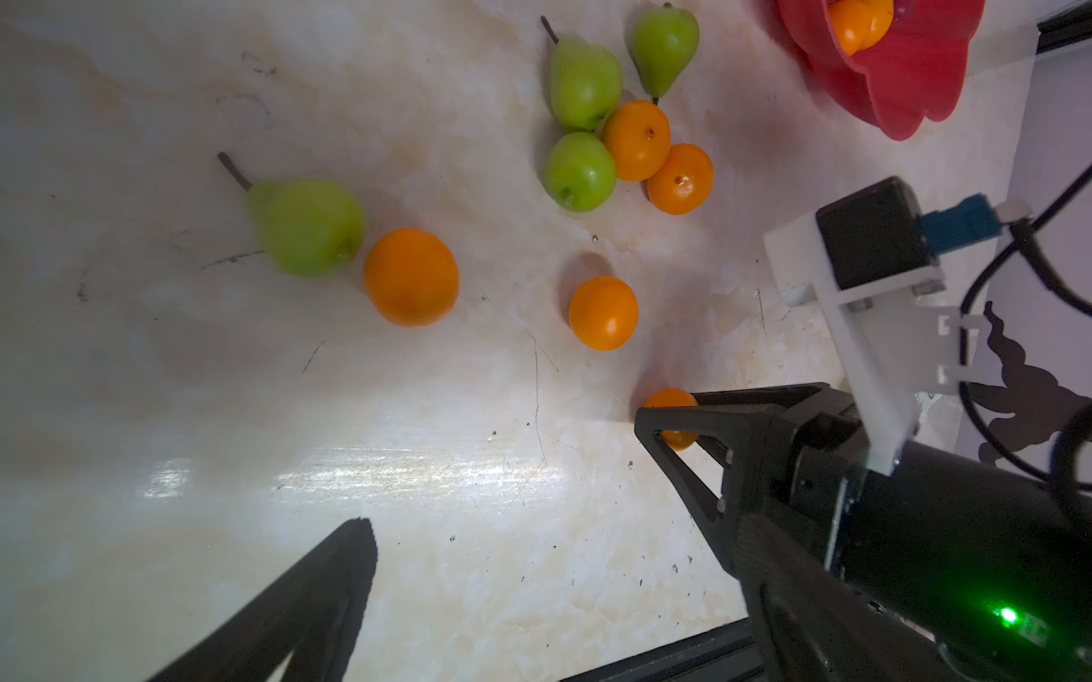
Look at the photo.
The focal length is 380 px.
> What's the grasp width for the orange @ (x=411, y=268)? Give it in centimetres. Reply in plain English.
Measured across, the orange @ (x=411, y=268) comes to 3 centimetres.
